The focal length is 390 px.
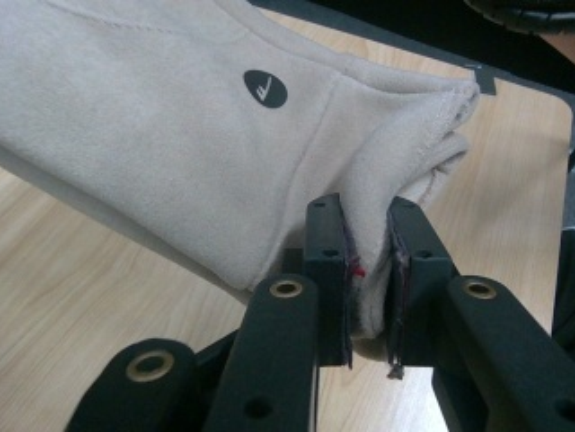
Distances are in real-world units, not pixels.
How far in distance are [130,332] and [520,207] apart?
33.1 cm

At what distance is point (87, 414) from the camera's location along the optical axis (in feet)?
0.161

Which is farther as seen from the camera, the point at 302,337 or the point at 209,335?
the point at 209,335

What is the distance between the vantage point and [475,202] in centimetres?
33.3

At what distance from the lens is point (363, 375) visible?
0.259m

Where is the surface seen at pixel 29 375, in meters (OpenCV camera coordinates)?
(-0.166, 0.103, 0.268)

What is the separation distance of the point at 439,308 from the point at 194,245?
0.224ft

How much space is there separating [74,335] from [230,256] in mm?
225

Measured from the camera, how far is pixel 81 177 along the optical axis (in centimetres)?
10.7

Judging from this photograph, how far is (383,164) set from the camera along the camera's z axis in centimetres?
10.8

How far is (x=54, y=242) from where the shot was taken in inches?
12.75

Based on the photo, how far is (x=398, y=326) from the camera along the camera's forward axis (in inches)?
3.10

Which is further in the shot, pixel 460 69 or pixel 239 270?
pixel 460 69

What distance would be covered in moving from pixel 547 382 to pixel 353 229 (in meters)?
0.053

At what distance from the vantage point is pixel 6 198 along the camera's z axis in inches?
13.69

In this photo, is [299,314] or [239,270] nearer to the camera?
[299,314]

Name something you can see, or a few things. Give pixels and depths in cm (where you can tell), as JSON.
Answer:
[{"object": "glove", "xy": [176, 135]}, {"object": "table", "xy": [51, 297], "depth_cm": 29.8}, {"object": "small dark round logo", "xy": [265, 87]}]

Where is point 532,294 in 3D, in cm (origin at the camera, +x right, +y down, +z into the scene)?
(19.0, 6.1, 28.4)
